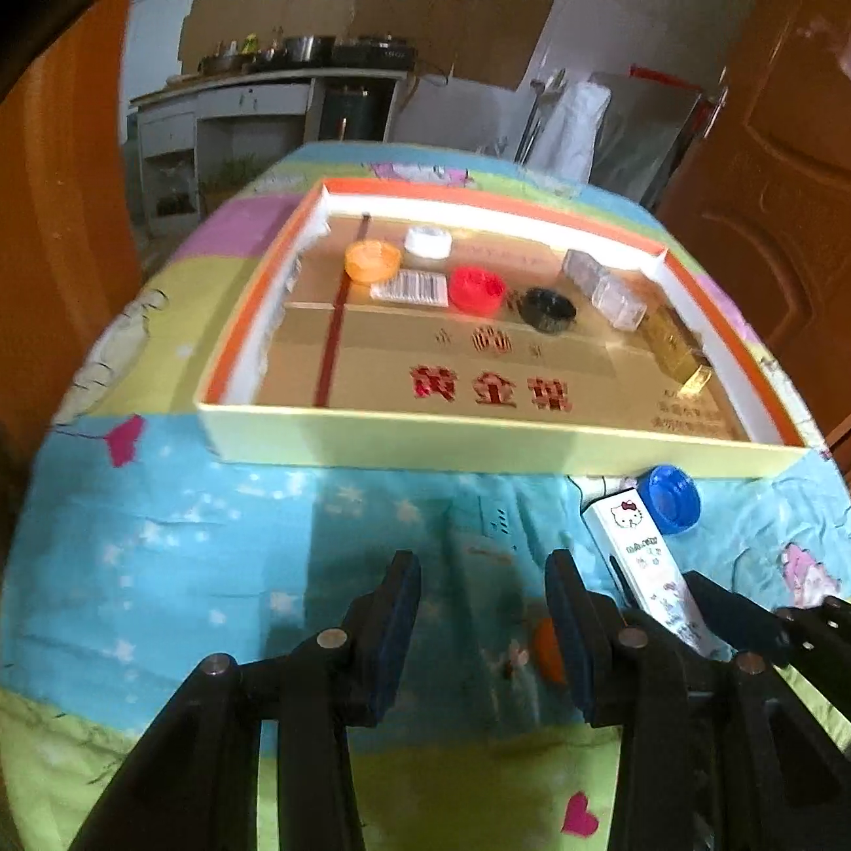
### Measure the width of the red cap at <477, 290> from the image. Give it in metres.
A gripper closing on the red cap at <477, 290> needs an opening of about 0.030 m.

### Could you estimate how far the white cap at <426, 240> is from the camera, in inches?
The white cap at <426, 240> is at a depth of 8.8 in.

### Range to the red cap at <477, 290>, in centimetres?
From where the picture was taken, the red cap at <477, 290> is about 20.0 cm away.

